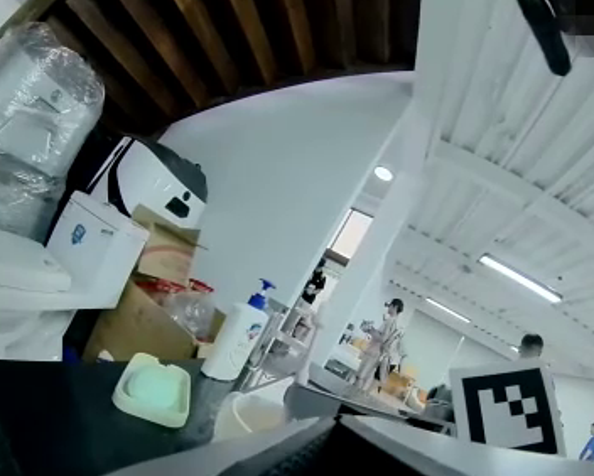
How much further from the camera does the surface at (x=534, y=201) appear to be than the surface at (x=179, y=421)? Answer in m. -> 1.42 m
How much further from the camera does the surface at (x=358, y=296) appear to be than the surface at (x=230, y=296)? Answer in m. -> 0.66 m
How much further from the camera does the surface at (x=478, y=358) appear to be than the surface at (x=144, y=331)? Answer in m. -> 2.36 m
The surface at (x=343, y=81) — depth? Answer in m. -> 1.88 m
